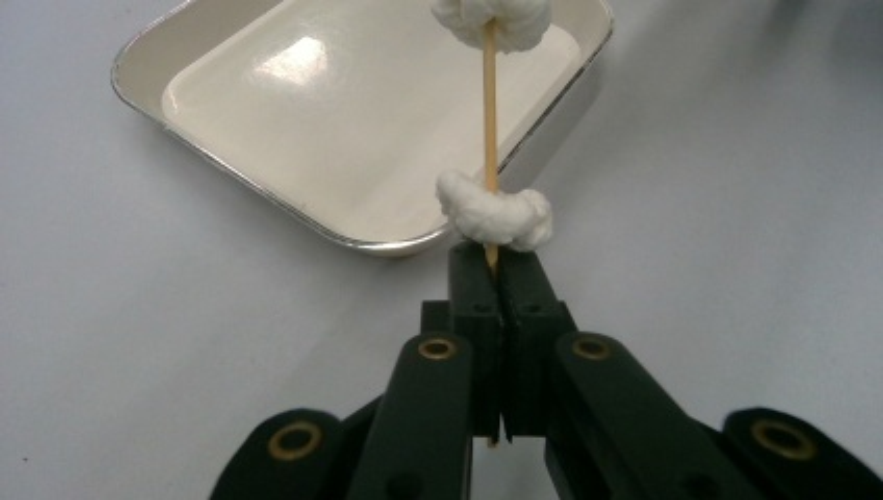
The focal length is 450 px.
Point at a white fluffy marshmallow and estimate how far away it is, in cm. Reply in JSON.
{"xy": [494, 217], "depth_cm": 7.7}
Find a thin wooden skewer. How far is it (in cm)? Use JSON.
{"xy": [492, 253], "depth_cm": 8.8}
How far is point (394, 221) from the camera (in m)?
0.149
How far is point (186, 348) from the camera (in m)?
0.131
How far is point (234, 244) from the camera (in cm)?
14.8
